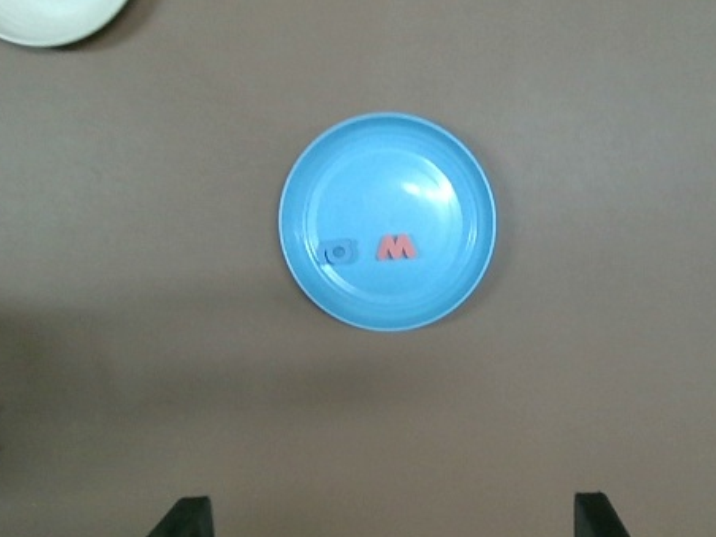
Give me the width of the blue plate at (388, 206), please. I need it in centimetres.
19.7 cm
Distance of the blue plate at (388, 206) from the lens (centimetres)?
57.6 cm
